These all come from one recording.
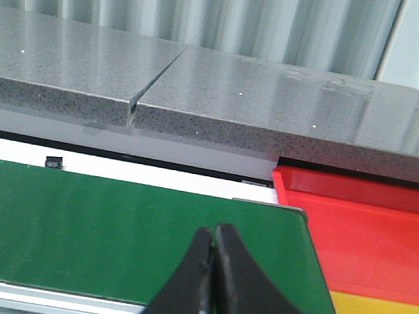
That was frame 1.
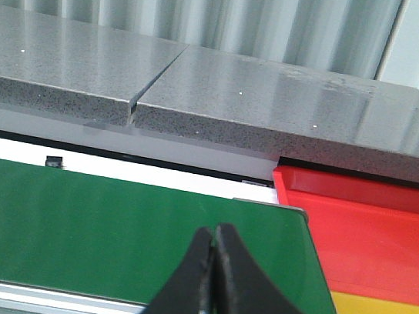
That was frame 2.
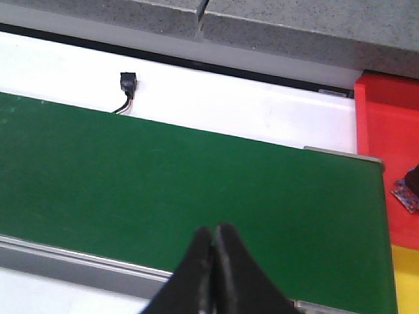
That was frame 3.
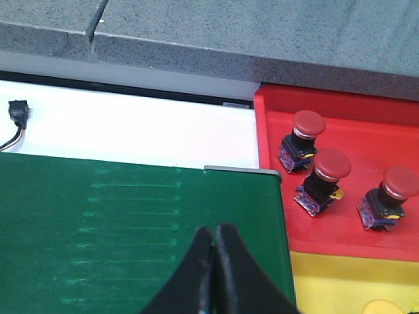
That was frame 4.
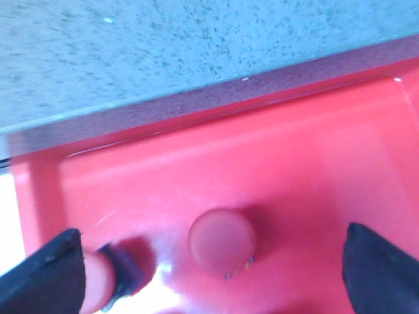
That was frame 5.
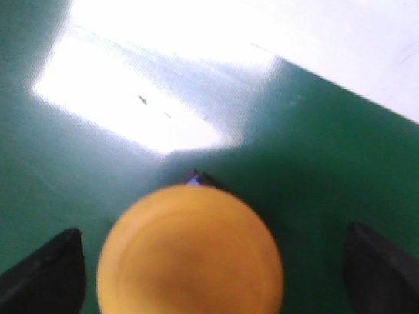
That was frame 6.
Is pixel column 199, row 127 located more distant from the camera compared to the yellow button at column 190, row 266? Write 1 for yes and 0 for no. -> 1
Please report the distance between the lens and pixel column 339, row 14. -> roughly 9.0 inches
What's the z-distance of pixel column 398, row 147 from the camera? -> roughly 5.9 inches
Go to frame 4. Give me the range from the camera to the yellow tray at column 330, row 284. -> roughly 15.0 inches
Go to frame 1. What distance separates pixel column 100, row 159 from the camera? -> roughly 22.1 inches
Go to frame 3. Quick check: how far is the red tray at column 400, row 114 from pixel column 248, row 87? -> roughly 8.0 inches
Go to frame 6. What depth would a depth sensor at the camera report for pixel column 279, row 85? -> roughly 6.0 inches
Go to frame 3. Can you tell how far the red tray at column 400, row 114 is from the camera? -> roughly 20.0 inches
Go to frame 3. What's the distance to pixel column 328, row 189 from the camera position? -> roughly 13.5 inches
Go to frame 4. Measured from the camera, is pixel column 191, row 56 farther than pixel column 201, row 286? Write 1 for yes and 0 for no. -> 1
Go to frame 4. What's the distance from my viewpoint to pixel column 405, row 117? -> roughly 21.1 inches
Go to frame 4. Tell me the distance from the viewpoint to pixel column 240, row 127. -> roughly 20.4 inches
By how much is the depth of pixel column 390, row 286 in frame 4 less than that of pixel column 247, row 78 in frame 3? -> 6.6 inches
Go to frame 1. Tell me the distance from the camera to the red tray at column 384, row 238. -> roughly 19.4 inches
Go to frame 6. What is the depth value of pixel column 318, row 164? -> roughly 5.9 inches
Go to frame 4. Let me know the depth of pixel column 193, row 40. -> roughly 18.5 inches
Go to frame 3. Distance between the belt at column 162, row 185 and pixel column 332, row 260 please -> roughly 6.1 inches
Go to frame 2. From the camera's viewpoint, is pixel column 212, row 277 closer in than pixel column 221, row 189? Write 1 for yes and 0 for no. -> 1
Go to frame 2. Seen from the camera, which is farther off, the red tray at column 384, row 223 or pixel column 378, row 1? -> pixel column 378, row 1
